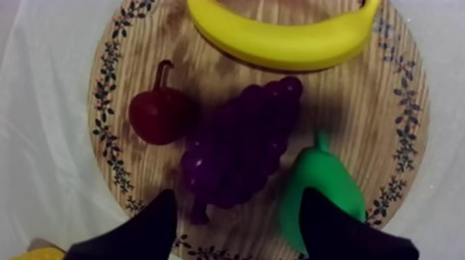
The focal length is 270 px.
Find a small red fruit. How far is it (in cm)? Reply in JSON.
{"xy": [160, 114], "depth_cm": 20.2}
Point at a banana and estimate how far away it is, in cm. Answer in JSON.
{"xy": [284, 39], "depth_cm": 19.0}
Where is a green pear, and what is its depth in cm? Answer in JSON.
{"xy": [326, 173], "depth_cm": 19.0}
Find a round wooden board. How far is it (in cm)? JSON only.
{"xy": [121, 173], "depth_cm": 26.2}
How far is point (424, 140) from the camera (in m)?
0.193
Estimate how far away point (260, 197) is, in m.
0.246
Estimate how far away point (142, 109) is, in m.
0.202
